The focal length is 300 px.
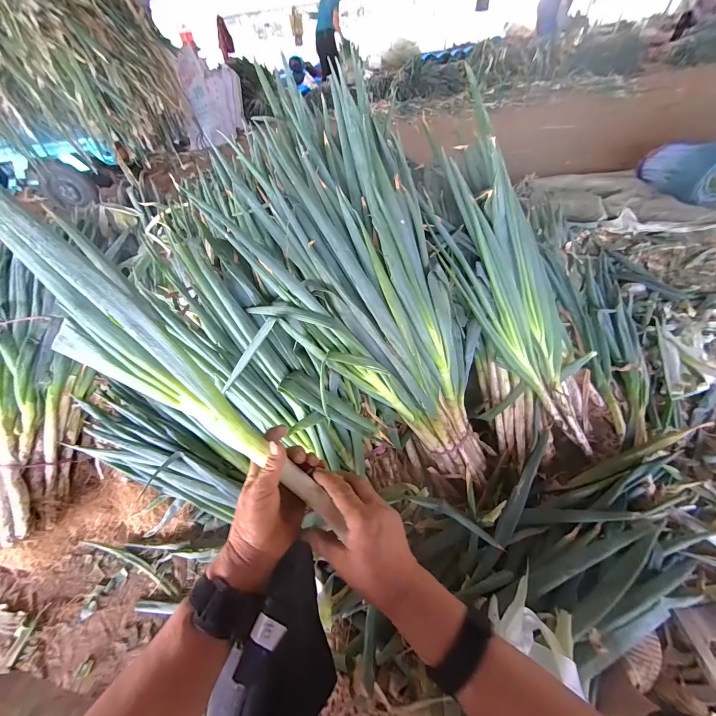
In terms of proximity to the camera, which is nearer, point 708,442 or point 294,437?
point 294,437

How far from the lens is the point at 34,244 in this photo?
1.020 ft

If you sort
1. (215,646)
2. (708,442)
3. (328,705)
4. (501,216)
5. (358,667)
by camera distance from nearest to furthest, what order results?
(215,646)
(328,705)
(358,667)
(501,216)
(708,442)

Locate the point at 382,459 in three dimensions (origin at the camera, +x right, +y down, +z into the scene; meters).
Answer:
(0.063, 0.263, 0.783)

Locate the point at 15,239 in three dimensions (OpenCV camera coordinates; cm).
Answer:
(-36.7, -12.7, 32.5)

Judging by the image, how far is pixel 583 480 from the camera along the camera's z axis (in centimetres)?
81.9

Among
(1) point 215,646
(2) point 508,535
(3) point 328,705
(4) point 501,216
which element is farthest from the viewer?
(4) point 501,216

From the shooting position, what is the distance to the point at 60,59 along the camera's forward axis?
5.626 ft

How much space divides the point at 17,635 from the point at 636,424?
1692 mm

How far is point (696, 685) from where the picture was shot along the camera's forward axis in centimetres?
56.4

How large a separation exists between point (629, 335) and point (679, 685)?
0.895m

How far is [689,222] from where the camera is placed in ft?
5.258

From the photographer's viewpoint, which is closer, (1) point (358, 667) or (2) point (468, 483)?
(1) point (358, 667)

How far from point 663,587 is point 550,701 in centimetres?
71.5

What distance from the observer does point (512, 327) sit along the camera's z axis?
83.4 centimetres

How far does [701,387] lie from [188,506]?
160.2 centimetres

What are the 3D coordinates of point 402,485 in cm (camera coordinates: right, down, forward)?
(11.7, 33.8, 80.1)

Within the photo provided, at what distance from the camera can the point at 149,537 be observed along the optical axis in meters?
0.846

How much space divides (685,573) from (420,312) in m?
0.840

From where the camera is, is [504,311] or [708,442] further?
[708,442]

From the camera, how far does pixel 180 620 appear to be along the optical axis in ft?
0.863

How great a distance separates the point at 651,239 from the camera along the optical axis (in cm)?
155.4

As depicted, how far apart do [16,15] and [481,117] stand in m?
2.478
